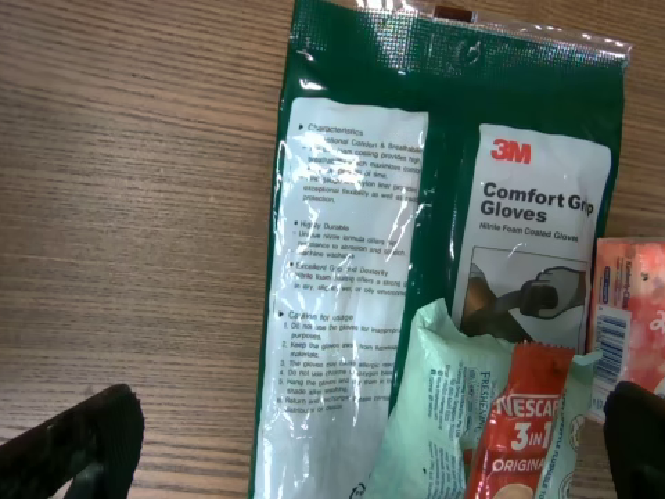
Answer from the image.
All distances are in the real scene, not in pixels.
How far off is the spot at pixel (344, 64) from the spot at pixel (306, 440)?
About 14.1 cm

Give the depth of the spot at pixel (435, 471) relative to the camera.
About 13.7 cm

Work out how far the spot at pixel (157, 286) is from the camera's viewpoint.
About 17.8 cm

Check: the spot at pixel (112, 180) nearer than 10 cm to camera?
No

